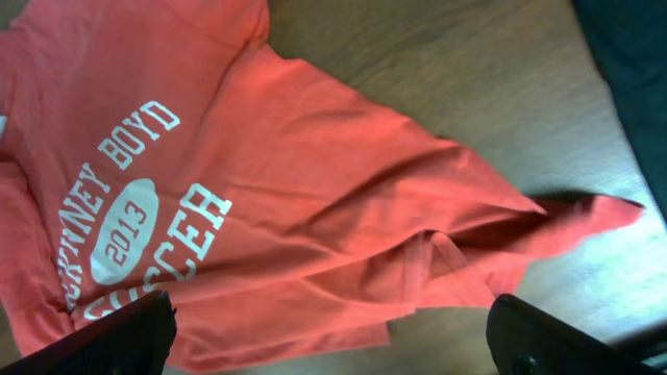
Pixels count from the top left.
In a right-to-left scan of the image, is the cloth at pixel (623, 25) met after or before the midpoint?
before

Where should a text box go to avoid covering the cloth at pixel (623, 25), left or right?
left

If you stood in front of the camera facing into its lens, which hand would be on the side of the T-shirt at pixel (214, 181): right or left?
right

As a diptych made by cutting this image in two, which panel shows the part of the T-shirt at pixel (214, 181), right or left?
left

